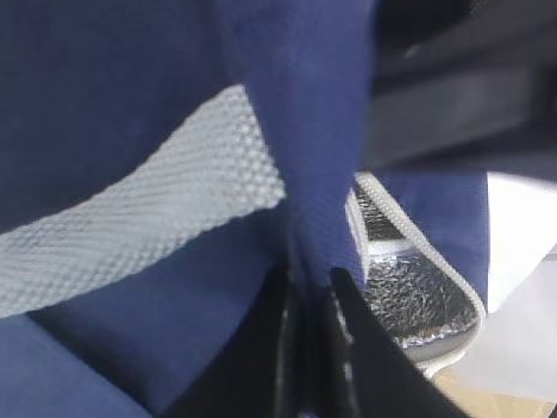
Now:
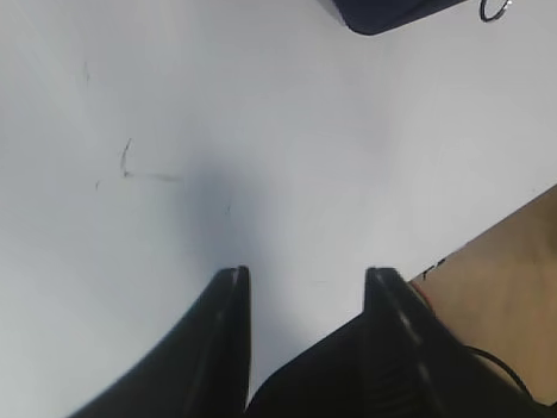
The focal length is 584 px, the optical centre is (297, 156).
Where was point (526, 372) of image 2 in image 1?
out of view
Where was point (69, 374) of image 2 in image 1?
out of view
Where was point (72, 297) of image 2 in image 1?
out of view
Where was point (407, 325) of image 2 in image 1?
on the gripper
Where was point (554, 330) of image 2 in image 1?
out of view
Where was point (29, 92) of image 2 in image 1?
out of view
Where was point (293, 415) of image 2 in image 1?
out of view
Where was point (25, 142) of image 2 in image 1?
out of view
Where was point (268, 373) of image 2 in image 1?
out of view
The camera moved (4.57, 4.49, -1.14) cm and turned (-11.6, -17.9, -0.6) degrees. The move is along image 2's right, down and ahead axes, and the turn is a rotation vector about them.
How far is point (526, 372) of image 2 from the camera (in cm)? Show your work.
Same point in image 1: out of view, so can't triangulate
Estimated depth: about 144.3 cm
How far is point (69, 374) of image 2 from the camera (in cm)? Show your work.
Same point in image 1: out of view, so can't triangulate
Estimated depth: about 32.7 cm
